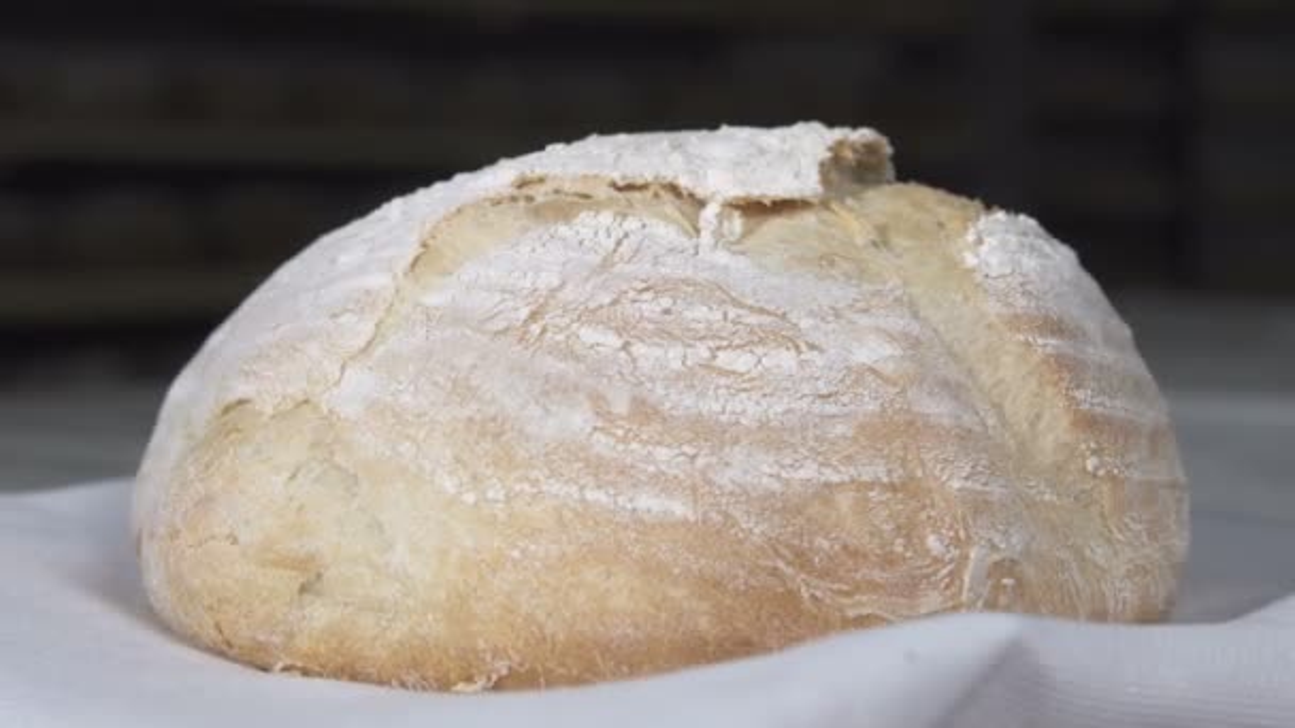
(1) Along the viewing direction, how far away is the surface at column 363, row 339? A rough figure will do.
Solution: 66cm.
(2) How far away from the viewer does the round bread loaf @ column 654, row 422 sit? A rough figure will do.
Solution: 63cm.
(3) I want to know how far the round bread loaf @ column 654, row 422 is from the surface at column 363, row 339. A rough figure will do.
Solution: 7cm.
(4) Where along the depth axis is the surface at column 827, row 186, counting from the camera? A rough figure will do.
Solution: 69cm.
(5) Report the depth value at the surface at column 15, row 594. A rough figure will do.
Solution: 69cm.
